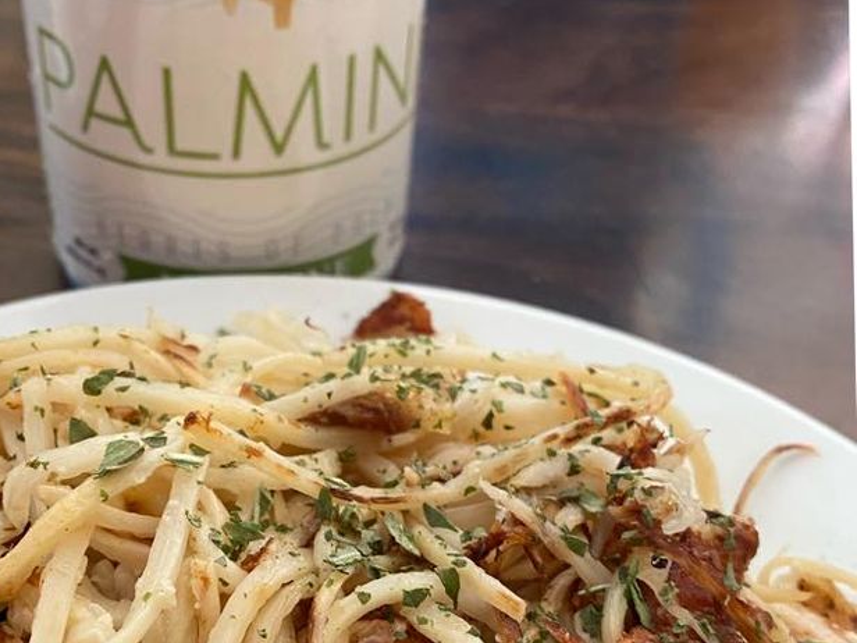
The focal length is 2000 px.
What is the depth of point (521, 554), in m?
0.333
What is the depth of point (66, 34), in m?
0.406
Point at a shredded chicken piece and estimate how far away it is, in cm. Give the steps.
Location: (367, 414)
Edges: (302, 419), (415, 412)
Size in the image = sqrt((415 - 302)**2 + (419 - 412)**2) = 113 px
Real size ~ 2.0 cm
Distance from the camera = focal length * real size / size in the image = 2000 * 2.0 / 113 = 35.4 cm
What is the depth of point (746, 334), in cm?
47.2
